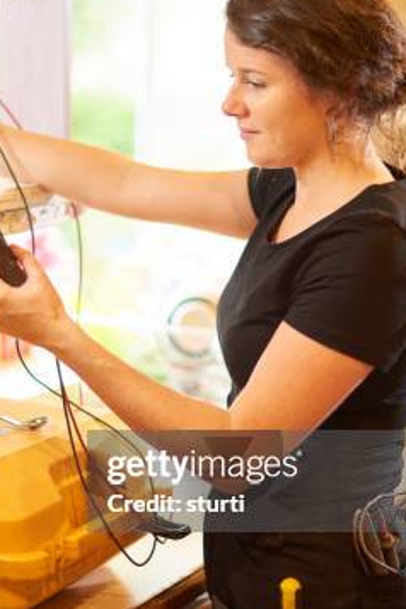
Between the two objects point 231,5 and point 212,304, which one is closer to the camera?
point 231,5

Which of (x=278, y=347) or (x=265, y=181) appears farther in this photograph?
(x=265, y=181)

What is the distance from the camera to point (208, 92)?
12.2 feet

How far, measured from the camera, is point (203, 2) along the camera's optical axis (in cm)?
364

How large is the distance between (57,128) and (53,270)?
85 cm

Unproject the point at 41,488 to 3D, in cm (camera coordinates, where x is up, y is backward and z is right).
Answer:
(-21, -160, -19)

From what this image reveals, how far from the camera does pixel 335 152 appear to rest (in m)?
1.64

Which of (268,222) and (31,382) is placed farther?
(31,382)

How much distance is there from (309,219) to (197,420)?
282 millimetres

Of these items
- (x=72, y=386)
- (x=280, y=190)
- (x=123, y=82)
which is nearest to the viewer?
(x=280, y=190)

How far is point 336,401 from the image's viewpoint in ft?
5.10

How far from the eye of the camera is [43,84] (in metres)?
2.20

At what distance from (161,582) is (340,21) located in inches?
29.4

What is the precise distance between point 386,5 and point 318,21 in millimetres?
106

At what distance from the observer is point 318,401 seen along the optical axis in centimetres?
153

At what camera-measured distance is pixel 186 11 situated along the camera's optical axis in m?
3.62

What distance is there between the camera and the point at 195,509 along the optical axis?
6.78 feet

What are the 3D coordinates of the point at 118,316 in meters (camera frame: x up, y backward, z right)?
(-0.03, -3.02, -0.18)

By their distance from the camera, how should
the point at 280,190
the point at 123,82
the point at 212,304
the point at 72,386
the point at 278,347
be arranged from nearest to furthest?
the point at 278,347 < the point at 280,190 < the point at 72,386 < the point at 212,304 < the point at 123,82

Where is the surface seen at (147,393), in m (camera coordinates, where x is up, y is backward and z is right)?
(-0.10, -1.56, -0.06)

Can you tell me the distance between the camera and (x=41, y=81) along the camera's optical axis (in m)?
2.19

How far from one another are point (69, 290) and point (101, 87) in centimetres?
58

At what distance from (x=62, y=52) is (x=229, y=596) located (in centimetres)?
96
